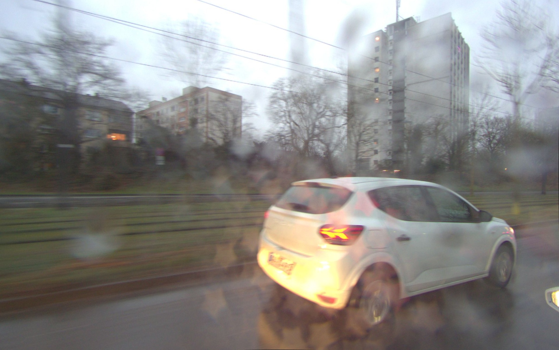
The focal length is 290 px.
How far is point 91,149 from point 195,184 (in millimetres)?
10233

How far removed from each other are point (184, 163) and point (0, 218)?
19.0 m

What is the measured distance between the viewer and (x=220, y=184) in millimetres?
26397

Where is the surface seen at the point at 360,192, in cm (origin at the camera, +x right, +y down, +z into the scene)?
(84, 16, 308)

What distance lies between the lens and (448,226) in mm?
3482

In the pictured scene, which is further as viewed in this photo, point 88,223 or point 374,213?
point 88,223

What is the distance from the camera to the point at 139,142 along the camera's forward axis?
1056 inches

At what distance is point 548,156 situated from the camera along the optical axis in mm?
66920

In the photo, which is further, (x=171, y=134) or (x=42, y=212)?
(x=171, y=134)

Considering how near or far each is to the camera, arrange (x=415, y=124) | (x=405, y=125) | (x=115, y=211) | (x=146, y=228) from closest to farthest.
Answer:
(x=146, y=228)
(x=115, y=211)
(x=405, y=125)
(x=415, y=124)

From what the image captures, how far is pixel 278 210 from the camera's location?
2489 mm

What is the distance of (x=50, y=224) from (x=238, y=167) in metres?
22.2

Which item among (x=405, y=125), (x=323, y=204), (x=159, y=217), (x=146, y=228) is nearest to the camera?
(x=323, y=204)

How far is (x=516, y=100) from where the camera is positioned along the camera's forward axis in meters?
11.4

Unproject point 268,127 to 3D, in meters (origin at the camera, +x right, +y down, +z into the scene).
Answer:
(-2.27, -8.35, 50.83)

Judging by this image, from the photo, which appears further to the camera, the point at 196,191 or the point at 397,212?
the point at 196,191

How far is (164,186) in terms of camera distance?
2387cm

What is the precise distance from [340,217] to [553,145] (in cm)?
4782

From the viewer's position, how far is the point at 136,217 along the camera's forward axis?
9.02 meters

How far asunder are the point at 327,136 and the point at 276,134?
50.0 feet

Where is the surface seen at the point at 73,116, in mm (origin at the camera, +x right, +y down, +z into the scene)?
(-16787, -4703, 23159)

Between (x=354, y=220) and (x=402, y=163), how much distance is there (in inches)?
1799

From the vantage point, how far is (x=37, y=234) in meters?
6.58
